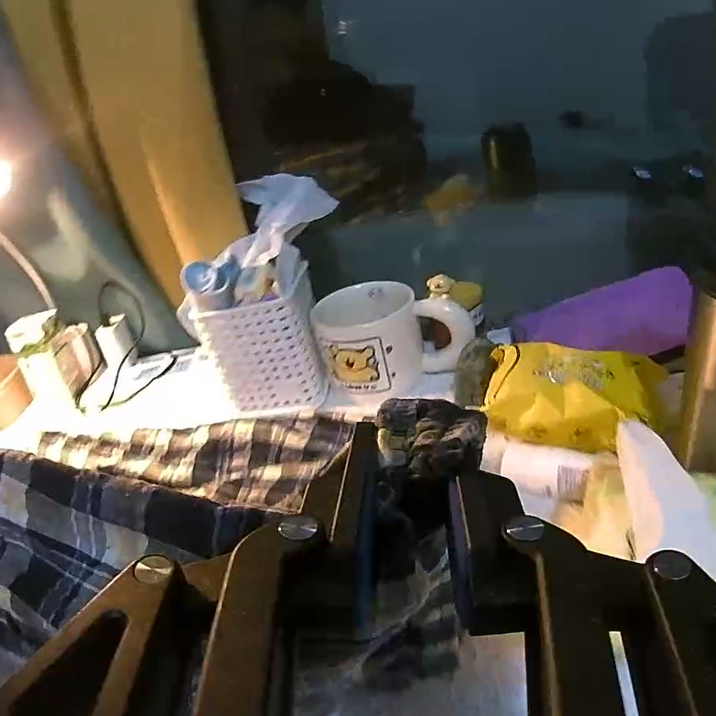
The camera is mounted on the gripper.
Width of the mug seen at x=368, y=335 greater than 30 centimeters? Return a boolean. false
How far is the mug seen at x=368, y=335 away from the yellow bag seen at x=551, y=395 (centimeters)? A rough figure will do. Somewhere around 17 centimeters.
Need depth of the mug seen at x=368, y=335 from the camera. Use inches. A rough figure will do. Around 16 inches.
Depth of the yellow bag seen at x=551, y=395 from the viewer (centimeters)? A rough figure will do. Estimated at 31 centimeters.
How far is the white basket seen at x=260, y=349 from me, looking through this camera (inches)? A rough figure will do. Approximately 16 inches.
